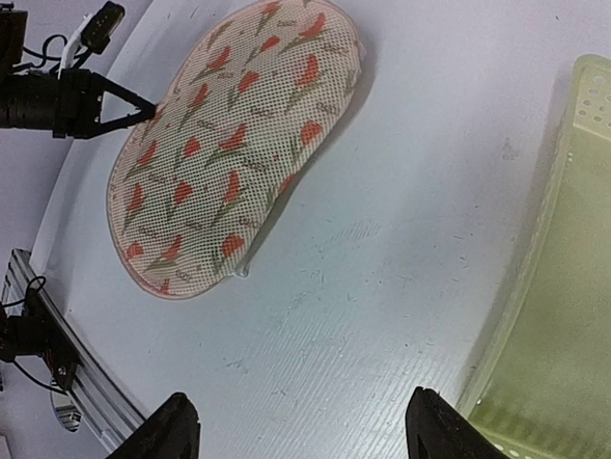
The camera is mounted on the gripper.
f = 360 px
the bag at pixel <231, 138> depth (from camera) - 31.2 cm
true distance the bag at pixel <231, 138> to the point at <442, 18> - 24.8 cm
camera-to-point at <442, 18> distance - 30.5 cm
the point at <219, 368> minus the point at <466, 346> depth - 8.2 cm
nearer the camera, the point at <86, 226> or the point at <574, 60> - The point at <574, 60>
measured depth of the point at <110, 400> - 37.6 cm
